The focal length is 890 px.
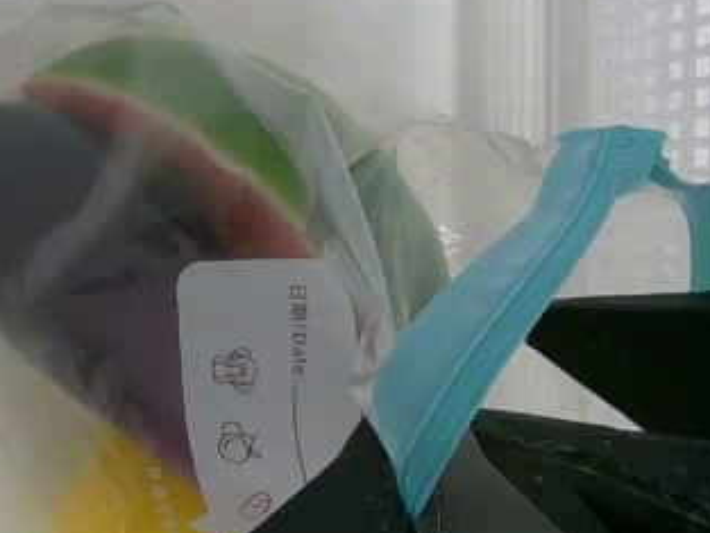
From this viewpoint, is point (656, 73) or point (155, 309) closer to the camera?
point (155, 309)

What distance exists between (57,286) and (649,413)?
0.456 ft

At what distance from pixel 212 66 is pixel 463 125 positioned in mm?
111

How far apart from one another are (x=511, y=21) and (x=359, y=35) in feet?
0.25

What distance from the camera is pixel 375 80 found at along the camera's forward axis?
0.31 metres

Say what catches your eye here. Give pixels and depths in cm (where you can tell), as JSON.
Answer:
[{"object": "teal strip", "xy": [493, 307]}, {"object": "fake food", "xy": [105, 205], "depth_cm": 21.8}, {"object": "white label", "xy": [266, 398]}]

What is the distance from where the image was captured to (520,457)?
129 millimetres

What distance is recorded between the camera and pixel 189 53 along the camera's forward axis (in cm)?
25.4

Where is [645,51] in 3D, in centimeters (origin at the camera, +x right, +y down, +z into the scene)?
(10.9, -8.0, 32.7)

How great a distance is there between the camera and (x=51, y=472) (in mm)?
237

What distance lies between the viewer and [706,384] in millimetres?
167

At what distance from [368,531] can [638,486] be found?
0.159 ft

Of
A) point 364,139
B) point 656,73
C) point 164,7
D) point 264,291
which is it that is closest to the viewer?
point 264,291

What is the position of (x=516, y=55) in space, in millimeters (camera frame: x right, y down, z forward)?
(64, -83, 350)

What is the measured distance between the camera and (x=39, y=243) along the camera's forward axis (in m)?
0.22

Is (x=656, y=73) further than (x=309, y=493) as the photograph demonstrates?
Yes

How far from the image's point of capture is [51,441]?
0.24 metres

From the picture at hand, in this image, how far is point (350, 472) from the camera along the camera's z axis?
0.348 ft
